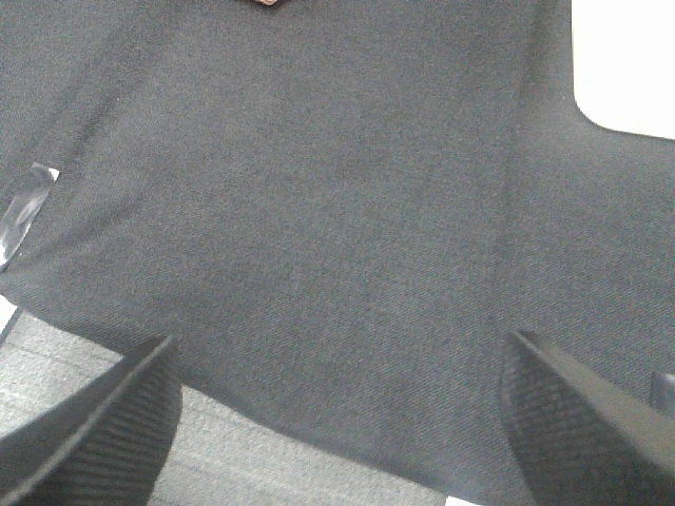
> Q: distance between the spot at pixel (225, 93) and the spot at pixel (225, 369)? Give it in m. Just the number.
0.222
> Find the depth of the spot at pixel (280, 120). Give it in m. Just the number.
0.415
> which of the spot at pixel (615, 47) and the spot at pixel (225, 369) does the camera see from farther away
spot at pixel (615, 47)
